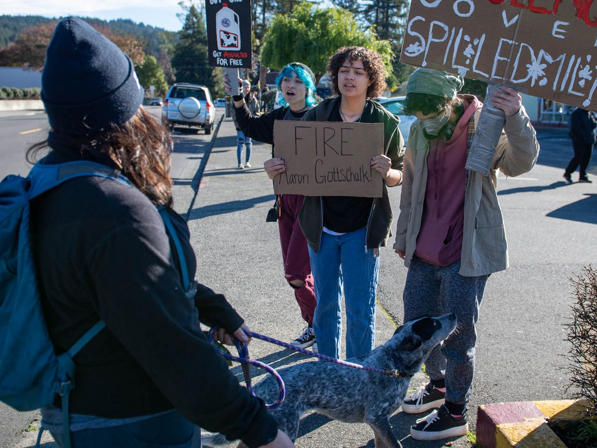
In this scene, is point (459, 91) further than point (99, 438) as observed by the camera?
Yes

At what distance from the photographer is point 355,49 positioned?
367cm

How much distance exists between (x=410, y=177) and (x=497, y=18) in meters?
0.97

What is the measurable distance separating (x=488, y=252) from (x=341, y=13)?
19905mm

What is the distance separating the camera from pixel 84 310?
146 cm

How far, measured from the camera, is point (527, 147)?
2918 millimetres

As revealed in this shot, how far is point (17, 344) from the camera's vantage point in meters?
1.46

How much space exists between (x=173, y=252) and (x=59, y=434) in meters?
0.61

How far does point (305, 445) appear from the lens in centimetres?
329

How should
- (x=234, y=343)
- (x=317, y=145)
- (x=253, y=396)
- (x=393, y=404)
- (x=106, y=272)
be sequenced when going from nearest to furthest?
1. (x=106, y=272)
2. (x=253, y=396)
3. (x=234, y=343)
4. (x=393, y=404)
5. (x=317, y=145)

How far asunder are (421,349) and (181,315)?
182 cm

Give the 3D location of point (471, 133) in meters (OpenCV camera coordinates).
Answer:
(0.92, -0.49, 3.16)

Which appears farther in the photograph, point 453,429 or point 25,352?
point 453,429

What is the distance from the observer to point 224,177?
1252cm

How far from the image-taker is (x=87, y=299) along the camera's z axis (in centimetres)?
144

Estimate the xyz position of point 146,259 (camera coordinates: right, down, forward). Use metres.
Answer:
(-0.35, 0.08, 1.35)

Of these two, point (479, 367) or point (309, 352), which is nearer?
point (309, 352)

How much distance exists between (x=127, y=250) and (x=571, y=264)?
626 centimetres

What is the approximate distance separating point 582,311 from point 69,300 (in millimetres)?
2252

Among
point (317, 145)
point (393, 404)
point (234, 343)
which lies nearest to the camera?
point (234, 343)

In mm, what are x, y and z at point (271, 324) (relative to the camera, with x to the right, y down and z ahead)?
(-221, 833, 4909)

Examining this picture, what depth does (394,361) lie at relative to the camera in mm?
2962

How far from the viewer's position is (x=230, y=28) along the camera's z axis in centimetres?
625
